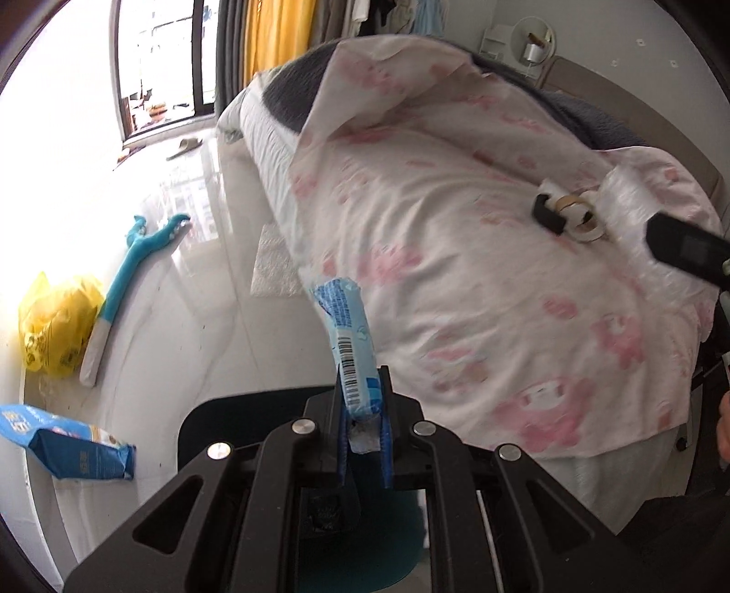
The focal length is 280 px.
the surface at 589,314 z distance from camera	5.9 inches
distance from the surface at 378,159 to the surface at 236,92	65.4 inches
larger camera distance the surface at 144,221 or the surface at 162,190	the surface at 162,190
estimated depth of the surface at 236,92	48.0 inches
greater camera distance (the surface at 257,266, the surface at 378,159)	the surface at 257,266
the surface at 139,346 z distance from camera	20.6 inches
